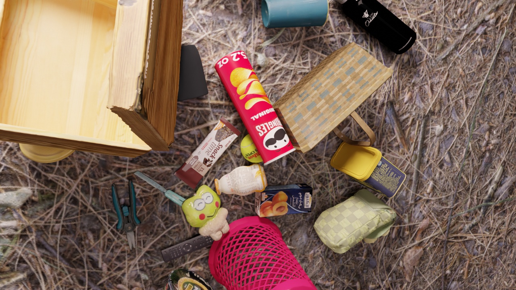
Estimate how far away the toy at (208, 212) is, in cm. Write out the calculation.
Edges: (185, 199), (221, 238)
Actual size parallel to the image plane ≈ 11.0 cm
Apparent size = √((221 - 185)² + (238 - 199)²) = 53 px
Focal length ≈ 370 px
Distance from the camera = focal length × actual size / apparent size = 370 × 11.0 / 53 = 76.8 cm
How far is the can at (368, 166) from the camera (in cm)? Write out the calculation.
Edges: (338, 147), (401, 185)
Actual size parallel to the image plane ≈ 16.8 cm
Apparent size = √((401 - 338)² + (185 - 147)²) = 74 px
Distance from the camera = focal length × actual size / apparent size = 370 × 16.8 / 74 = 84.0 cm
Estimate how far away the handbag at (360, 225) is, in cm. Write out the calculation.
Edges: (322, 242), (386, 204)
Actual size parallel to the image plane ≈ 17.9 cm
Apparent size = √((386 - 322)² + (242 - 204)²) = 74 px
Distance from the camera = focal length × actual size / apparent size = 370 × 17.9 / 74 = 89.5 cm
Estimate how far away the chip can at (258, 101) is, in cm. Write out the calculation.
Edges: (227, 55), (280, 158)
Actual size parallel to the image plane ≈ 22.8 cm
Apparent size = √((280 - 227)² + (158 - 55)²) = 116 px
Distance from the camera = focal length × actual size / apparent size = 370 × 22.8 / 116 = 72.7 cm
